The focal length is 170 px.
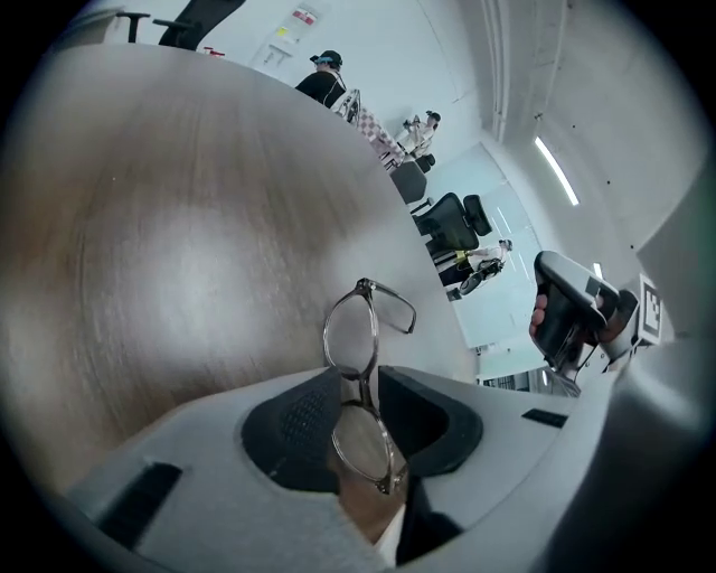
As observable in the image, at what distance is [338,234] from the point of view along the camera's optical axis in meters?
0.192

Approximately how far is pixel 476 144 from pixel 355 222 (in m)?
4.514

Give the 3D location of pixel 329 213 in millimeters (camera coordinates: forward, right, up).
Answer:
(194, -33, 84)

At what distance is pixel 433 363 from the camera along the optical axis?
0.275 meters

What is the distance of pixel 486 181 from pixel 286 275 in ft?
14.270

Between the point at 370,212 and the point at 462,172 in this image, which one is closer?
the point at 370,212

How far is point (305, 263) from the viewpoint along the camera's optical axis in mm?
147

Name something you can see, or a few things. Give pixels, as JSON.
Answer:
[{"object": "glasses", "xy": [348, 336]}]

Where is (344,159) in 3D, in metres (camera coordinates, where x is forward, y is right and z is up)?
(0.283, -0.025, 0.238)

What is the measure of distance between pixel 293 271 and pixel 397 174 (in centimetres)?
193.0

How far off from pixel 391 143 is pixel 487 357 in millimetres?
4692

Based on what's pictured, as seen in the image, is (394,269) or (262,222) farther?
(394,269)

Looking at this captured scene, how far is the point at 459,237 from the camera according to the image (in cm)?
124.8

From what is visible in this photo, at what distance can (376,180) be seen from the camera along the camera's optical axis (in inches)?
14.57

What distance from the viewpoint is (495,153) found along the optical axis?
243.7cm

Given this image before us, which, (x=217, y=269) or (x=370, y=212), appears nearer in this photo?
(x=217, y=269)

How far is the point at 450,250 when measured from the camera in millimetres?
1385

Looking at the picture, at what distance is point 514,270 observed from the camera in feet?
9.174
